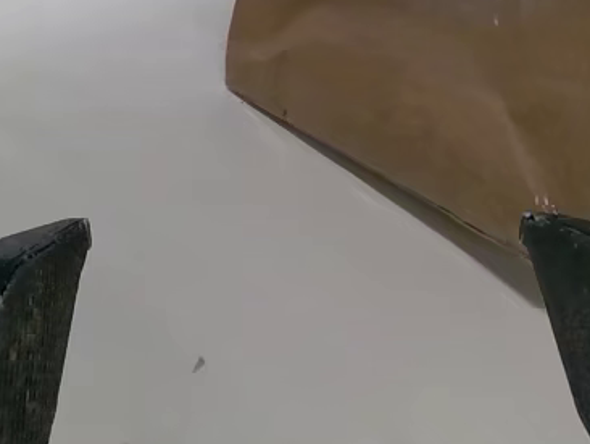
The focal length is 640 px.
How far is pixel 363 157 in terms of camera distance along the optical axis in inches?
11.46

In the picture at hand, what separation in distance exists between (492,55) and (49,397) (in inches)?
8.43

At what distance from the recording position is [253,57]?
0.32 m

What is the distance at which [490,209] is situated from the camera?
0.836 feet

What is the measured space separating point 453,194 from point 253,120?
10.8cm

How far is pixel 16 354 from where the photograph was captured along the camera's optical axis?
7.1 centimetres

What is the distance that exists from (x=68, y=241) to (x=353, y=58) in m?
0.21

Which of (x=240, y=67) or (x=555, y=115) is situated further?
(x=240, y=67)

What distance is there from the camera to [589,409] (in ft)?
0.29

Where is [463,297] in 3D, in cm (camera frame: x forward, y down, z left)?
(25.5, 2.9, -6.5)

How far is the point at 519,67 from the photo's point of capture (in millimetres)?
241

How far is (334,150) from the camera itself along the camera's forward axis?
0.31 m

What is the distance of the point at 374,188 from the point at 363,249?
0.129 ft

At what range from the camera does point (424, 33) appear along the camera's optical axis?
0.855ft

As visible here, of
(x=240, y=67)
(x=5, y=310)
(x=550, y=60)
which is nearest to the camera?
(x=5, y=310)

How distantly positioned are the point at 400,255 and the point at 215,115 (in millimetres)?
119

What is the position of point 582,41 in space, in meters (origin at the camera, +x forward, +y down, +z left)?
(0.227, -0.063, -0.100)

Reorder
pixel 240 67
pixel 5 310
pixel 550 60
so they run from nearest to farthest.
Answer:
pixel 5 310 < pixel 550 60 < pixel 240 67

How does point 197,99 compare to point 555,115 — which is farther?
point 197,99

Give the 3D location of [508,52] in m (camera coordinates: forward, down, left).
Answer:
(0.242, -0.064, -0.080)

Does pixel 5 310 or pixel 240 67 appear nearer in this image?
pixel 5 310

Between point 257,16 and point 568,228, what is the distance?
9.73 inches

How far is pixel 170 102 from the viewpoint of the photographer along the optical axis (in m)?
0.32
